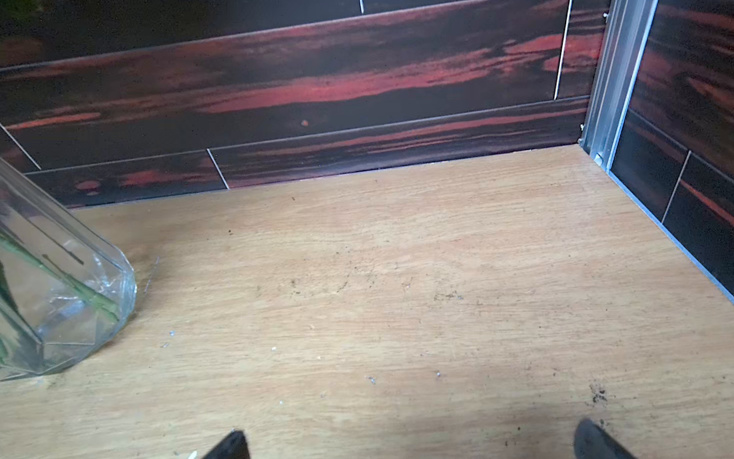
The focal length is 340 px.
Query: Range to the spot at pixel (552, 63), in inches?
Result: 15.1 inches
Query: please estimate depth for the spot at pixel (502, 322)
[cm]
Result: 22.7 centimeters
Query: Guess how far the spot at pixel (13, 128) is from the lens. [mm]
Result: 498 millimeters
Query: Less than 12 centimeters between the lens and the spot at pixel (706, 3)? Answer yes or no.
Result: no
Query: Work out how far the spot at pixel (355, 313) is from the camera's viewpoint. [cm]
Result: 26.4 centimeters
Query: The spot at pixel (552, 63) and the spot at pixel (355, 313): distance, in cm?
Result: 35.1 centimeters
